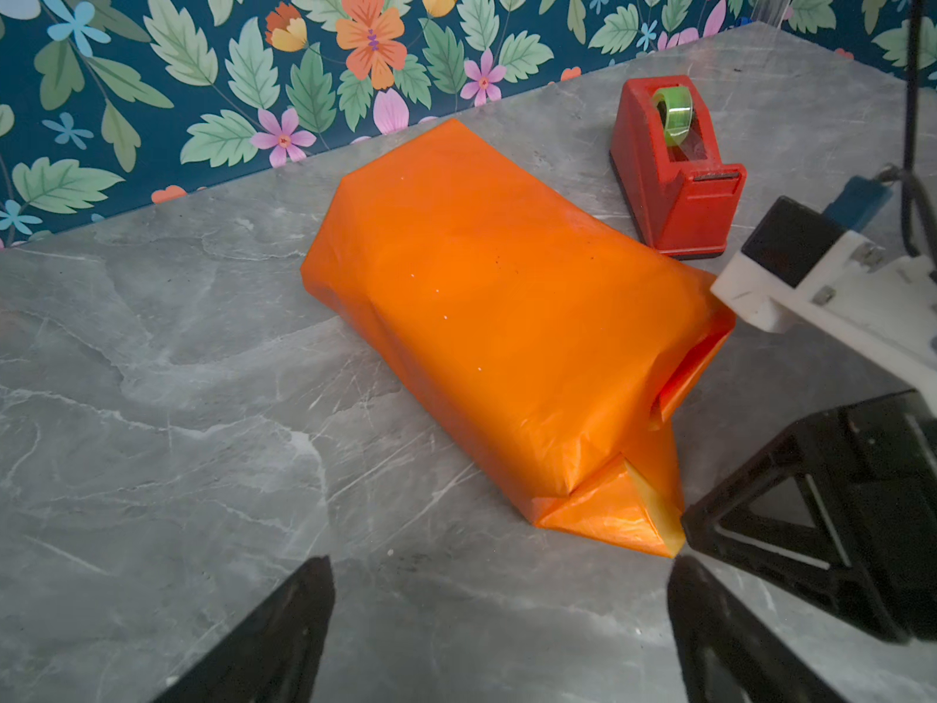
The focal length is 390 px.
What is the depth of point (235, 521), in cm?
22.3
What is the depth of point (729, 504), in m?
0.169
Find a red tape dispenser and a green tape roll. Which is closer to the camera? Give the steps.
Red tape dispenser: at (684, 188), depth ~ 27.4 cm
Green tape roll: at (672, 98), depth ~ 30.9 cm
Depths: 27.4 < 30.9
Answer: red tape dispenser
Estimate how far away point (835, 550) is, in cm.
13.0
